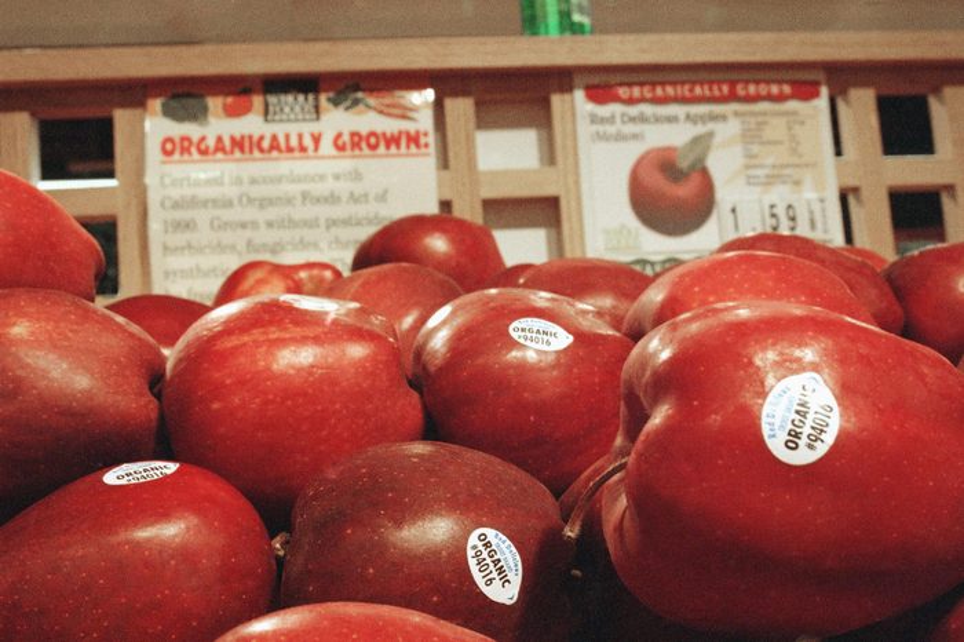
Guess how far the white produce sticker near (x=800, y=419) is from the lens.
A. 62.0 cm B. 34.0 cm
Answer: B.
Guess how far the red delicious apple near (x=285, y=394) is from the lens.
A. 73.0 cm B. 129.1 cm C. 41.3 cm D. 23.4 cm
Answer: C.
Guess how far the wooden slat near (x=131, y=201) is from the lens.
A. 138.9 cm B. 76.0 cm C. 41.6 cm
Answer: B.
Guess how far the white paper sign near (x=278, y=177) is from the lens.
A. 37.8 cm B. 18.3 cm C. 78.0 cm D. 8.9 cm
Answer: C.
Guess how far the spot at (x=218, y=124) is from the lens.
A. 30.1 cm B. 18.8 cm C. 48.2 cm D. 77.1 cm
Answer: D.
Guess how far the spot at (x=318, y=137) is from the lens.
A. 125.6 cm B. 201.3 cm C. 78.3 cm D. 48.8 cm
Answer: C.
